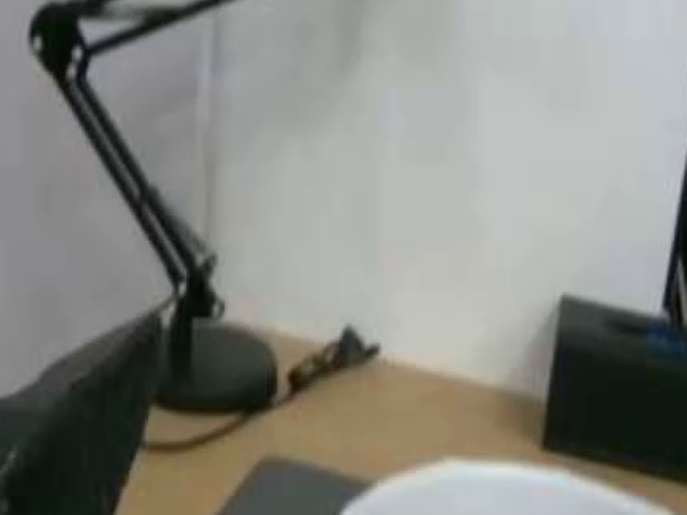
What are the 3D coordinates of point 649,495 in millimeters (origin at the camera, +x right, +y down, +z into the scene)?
(285, 165, 684)

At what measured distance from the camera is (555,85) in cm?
81.5

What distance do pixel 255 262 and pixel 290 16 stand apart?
0.220m

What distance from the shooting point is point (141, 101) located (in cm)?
93.1

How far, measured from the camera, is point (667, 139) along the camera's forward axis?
30.93 inches

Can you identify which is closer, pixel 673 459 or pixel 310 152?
pixel 673 459

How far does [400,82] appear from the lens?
2.851 feet

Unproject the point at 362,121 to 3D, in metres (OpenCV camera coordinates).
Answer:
(0.025, -0.113, 0.890)

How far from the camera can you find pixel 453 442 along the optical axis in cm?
74.9

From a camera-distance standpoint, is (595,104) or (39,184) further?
(39,184)

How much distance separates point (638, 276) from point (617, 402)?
0.147m

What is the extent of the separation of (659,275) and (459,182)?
23.0cm

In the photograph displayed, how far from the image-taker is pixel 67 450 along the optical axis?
0.098m

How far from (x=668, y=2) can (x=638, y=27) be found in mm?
33

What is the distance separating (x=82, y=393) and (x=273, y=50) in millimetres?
832

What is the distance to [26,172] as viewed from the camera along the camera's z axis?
99.4cm

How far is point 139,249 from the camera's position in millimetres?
963

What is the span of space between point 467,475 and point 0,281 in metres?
0.770

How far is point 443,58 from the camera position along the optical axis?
85.1 centimetres

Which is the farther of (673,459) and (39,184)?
(39,184)

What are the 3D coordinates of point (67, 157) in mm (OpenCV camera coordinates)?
(-326, -87, 972)
